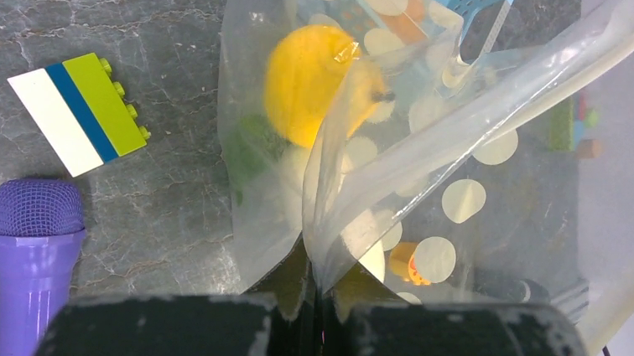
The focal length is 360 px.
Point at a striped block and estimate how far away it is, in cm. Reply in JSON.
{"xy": [69, 93], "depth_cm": 21.9}
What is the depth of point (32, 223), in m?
0.201
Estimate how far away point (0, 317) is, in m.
0.208
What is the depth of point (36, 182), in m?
0.209
